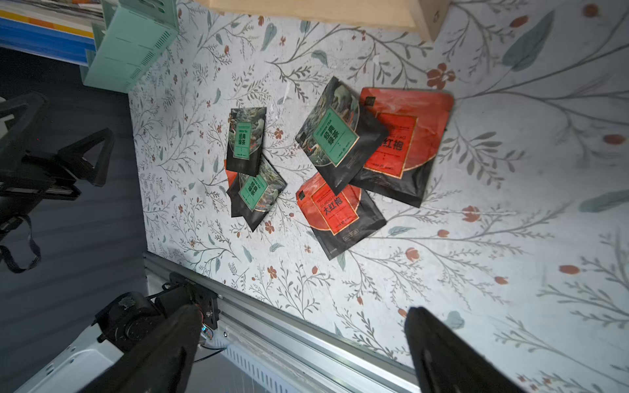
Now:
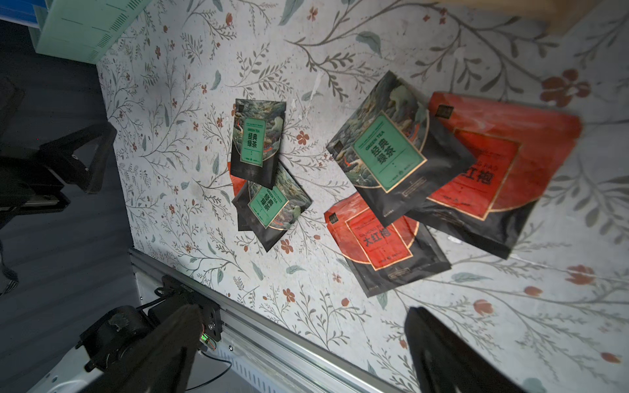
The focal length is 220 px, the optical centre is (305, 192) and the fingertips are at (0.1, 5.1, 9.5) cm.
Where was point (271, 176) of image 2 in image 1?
[255, 166]
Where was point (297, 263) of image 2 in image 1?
[277, 241]
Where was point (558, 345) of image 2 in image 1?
[465, 277]
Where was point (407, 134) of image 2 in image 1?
[346, 120]
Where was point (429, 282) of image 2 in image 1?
[373, 240]
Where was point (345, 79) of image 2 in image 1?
[306, 85]
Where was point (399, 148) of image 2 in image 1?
[341, 131]
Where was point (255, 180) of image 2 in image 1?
[244, 171]
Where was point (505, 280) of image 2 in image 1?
[424, 227]
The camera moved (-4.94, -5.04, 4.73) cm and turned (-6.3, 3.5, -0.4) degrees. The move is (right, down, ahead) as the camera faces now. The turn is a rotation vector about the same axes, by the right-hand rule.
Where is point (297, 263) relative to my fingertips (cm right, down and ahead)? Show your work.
In image 1: (277, 241)
Lens distortion: small
With the camera's turn undone = (277, 241) rotated by (6.3, -3.5, 0.4) degrees = (264, 216)
Disparity in y = 216 - 263 = -47 px
Pixels from centre = 216 - 192 = 24 px
Depth = (focal length * move down - pixels from centre * move ahead) / disparity = (220 * (-5.04) - 24 * 4.73) / (-47) = (-1108.8 - 113.52) / (-47) = -1222.32 / (-47) = 26.0 cm
Right of the camera ~ -0.9 cm
Down from the camera ~ 7.8 cm
From the fingertips = (right, down, depth) - fingertips = (-0.9, 7.8, 26.0) - (0.1, 5.1, 9.5) = (-1.0, 2.7, 16.5) cm
Between the fingers? no
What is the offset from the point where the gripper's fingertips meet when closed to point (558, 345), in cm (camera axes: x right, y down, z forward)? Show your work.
In image 1: (465, 277)
Lens distortion: small
With the camera's turn undone = (465, 277) rotated by (6.3, -3.5, 0.4) degrees = (440, 248)
Disparity in x = 440 - 558 = -118 px
Pixels from centre = 440 - 305 = 135 px
Depth = (focal length * move right - pixels from centre * move ahead) / disparity = (220 * (-4.94) - 135 * 4.73) / (-118) = (-1086.8 - 638.55) / (-118) = -1725.35 / (-118) = 14.6 cm
Right of the camera ~ 16.8 cm
Down from the camera ~ 9.4 cm
From the fingertips = (right, down, depth) - fingertips = (16.8, 9.4, 14.6) - (0.1, 5.1, 9.5) = (16.7, 4.3, 5.1) cm
Between the fingers? no
